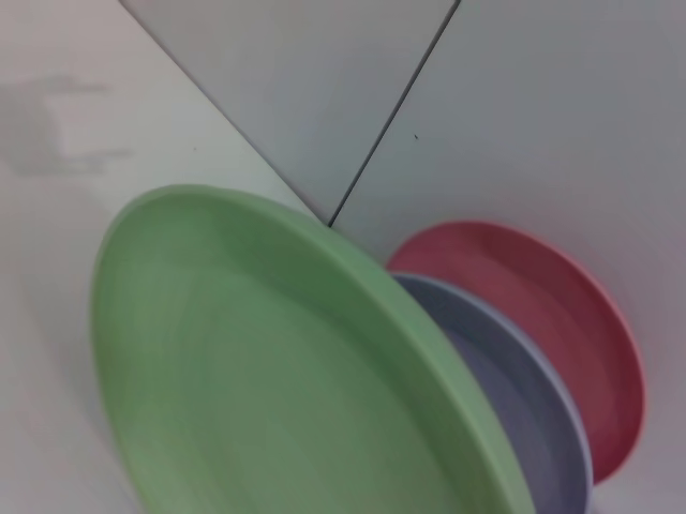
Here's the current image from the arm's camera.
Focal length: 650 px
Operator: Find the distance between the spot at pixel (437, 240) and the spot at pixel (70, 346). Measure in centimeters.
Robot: About 25.2 centimeters.
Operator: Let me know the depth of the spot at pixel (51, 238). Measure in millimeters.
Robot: Its depth is about 471 millimeters.
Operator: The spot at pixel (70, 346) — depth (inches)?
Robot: Depth: 17.0 inches.
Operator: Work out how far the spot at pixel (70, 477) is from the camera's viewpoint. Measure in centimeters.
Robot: Roughly 38.6 centimeters from the viewpoint.
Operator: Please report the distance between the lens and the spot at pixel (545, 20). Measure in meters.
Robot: 0.356 meters, roughly.
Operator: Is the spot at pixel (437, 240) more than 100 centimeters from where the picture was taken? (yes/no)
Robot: No.
